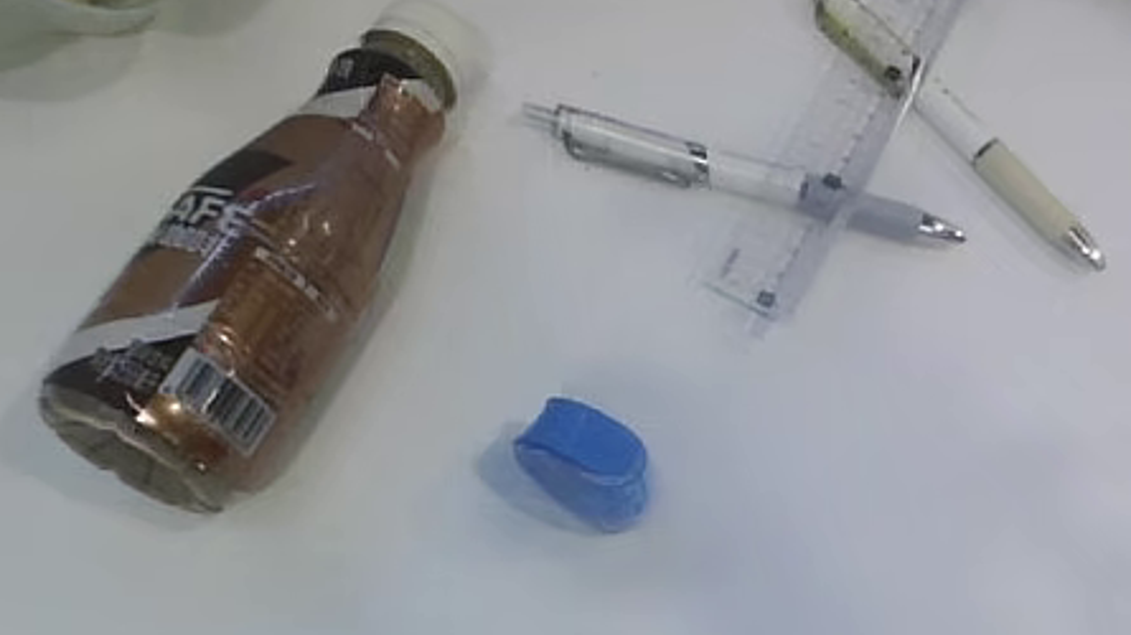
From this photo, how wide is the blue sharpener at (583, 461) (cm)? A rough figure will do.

4 cm.

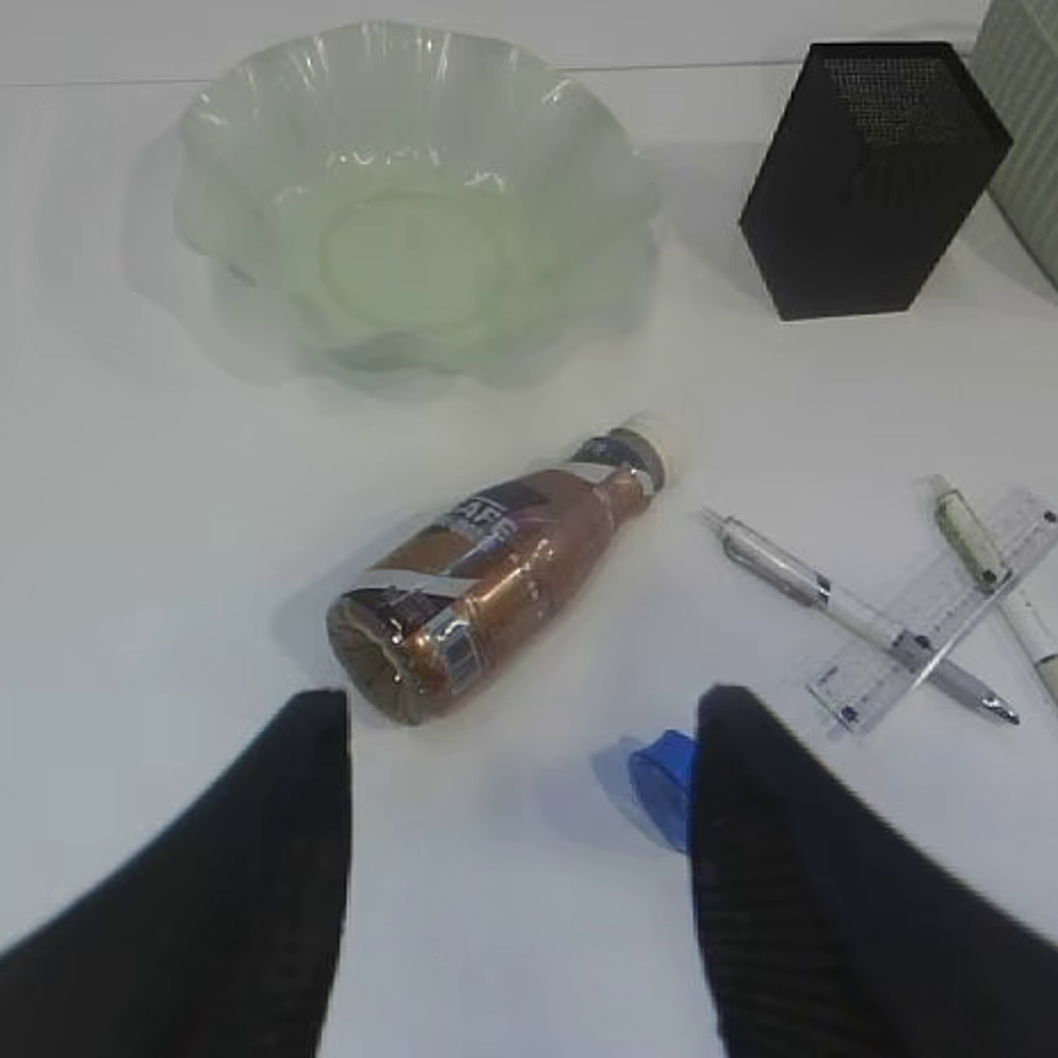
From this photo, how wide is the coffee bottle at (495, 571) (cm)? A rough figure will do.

5 cm.

